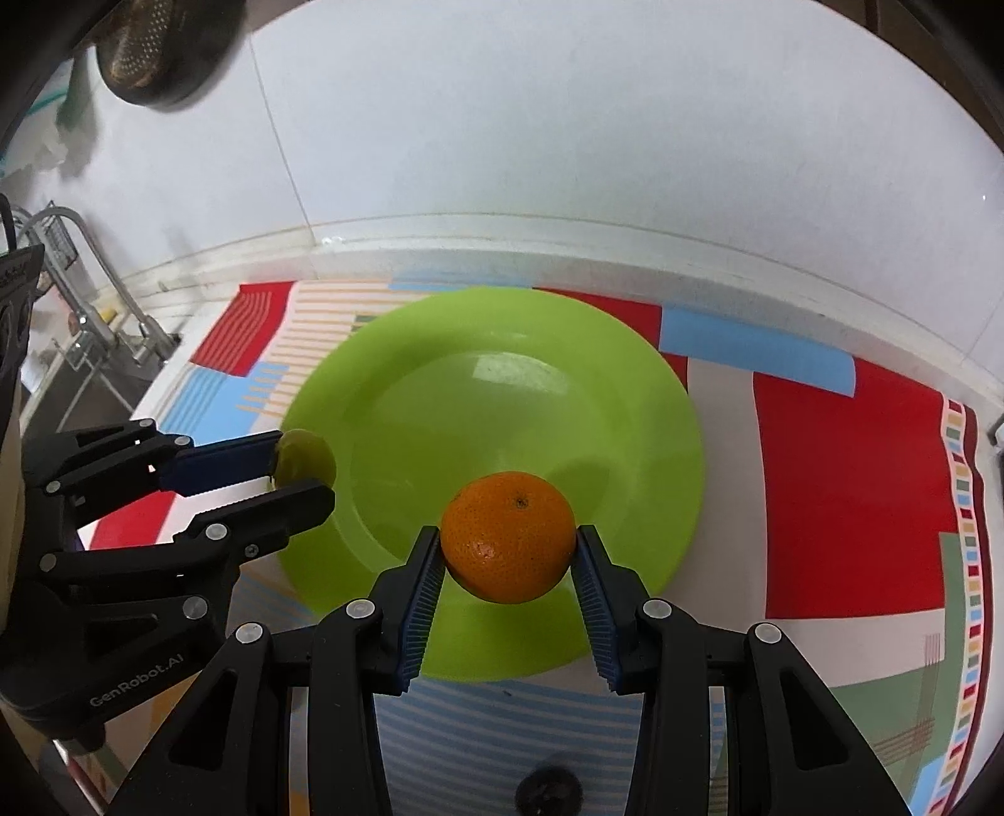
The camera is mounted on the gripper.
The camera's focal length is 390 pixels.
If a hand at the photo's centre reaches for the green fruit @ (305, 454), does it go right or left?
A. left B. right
A.
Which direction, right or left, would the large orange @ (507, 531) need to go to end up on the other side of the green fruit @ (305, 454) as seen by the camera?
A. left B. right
A.
